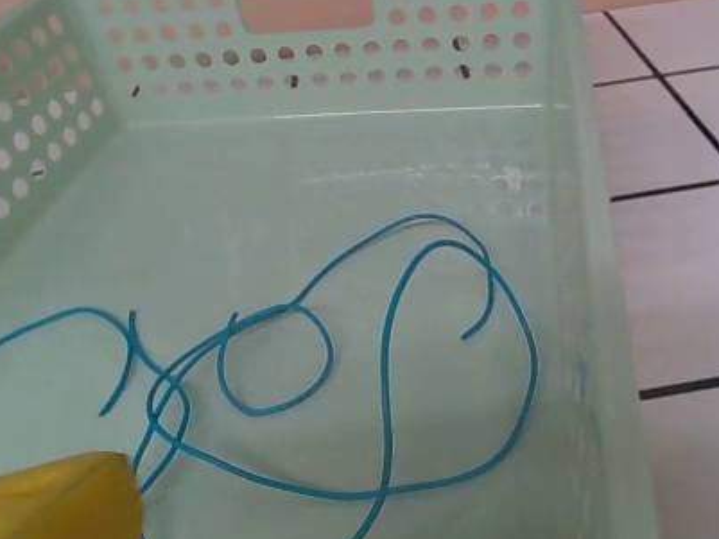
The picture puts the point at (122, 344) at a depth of 26.9cm.
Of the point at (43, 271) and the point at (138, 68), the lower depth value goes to the point at (43, 271).
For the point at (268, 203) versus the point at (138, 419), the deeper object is the point at (268, 203).
